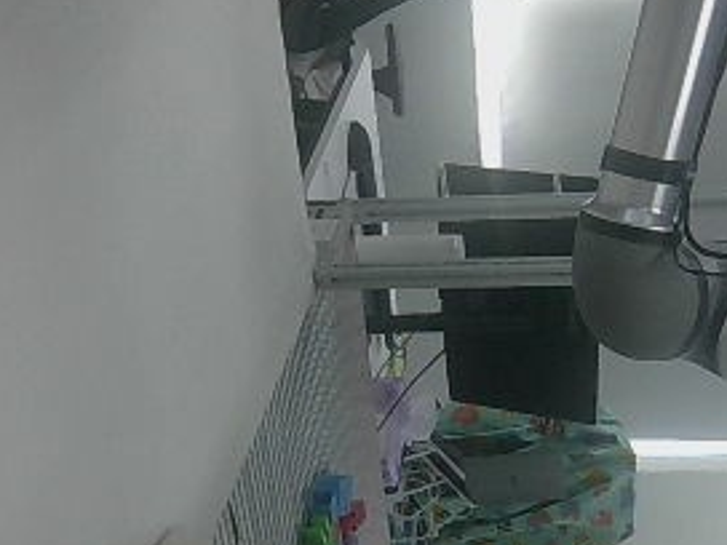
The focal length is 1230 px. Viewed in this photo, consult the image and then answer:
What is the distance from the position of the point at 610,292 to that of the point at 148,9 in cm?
47.0

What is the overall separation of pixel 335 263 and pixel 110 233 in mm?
746

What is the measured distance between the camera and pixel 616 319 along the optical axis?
1.058 meters

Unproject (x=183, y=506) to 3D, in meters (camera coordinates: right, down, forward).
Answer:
(-0.165, 0.213, 1.114)

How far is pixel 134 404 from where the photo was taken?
3.327 feet

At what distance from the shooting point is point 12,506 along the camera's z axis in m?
0.797

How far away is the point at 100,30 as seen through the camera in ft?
3.285

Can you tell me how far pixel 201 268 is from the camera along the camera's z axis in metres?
1.214

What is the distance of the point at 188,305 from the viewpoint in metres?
1.162

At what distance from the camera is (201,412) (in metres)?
1.187

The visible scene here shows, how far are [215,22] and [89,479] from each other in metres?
0.549

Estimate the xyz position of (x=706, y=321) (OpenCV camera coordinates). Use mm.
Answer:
(288, 41, 1025)

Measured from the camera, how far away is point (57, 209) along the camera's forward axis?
0.902m

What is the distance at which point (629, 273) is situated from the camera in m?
1.032

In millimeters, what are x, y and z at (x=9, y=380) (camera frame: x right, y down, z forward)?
(-229, 71, 805)
